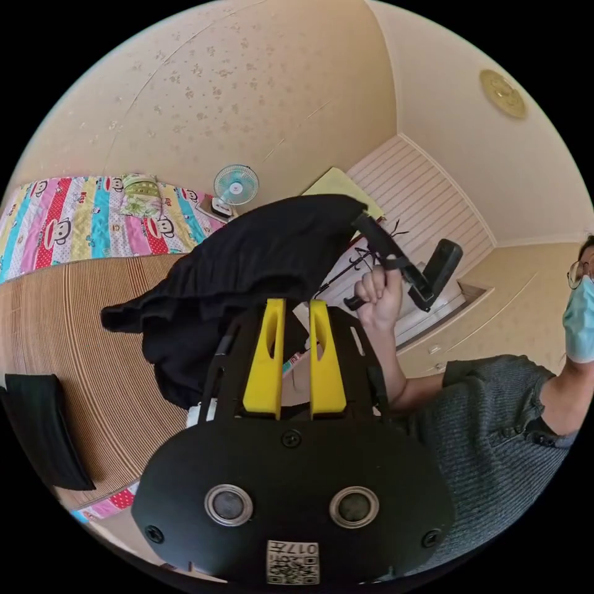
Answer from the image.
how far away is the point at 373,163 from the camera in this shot 6.1ft
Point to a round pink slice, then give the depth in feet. no round pink slice in view
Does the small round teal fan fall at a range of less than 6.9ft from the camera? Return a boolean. true
